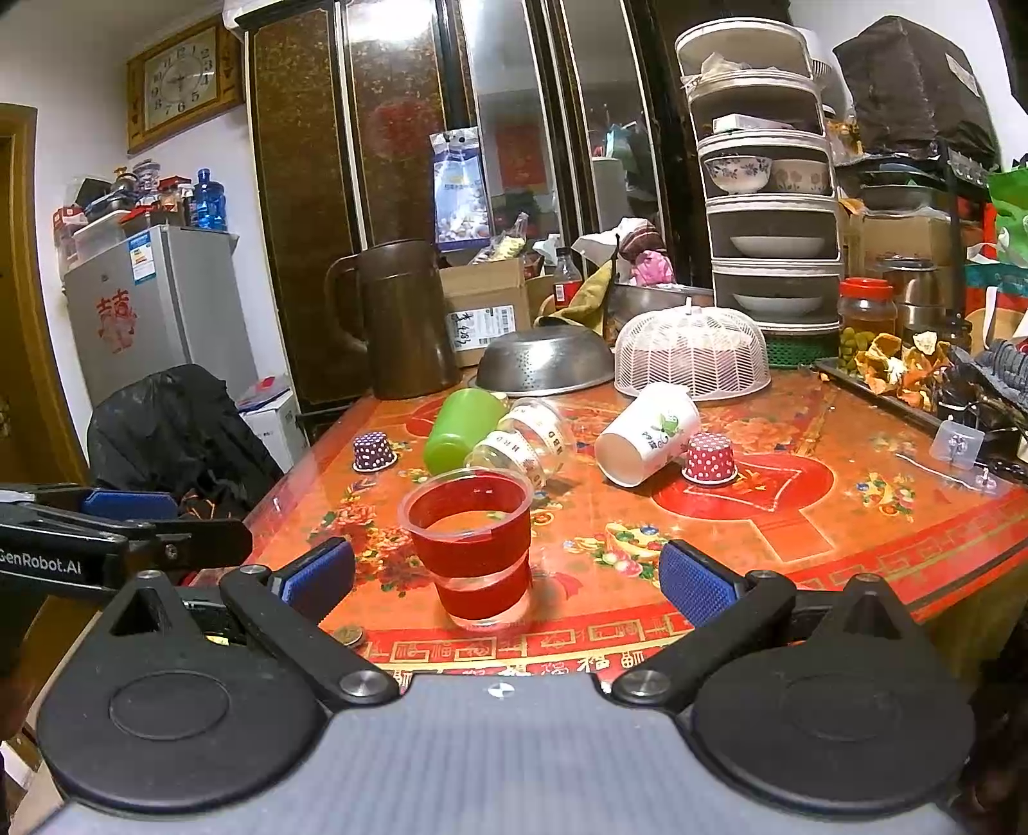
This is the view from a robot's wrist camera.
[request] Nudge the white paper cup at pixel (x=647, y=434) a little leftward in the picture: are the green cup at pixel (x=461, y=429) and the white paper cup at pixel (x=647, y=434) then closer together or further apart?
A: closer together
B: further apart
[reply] A
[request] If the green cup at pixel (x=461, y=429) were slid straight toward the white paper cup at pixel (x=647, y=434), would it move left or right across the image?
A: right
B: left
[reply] A
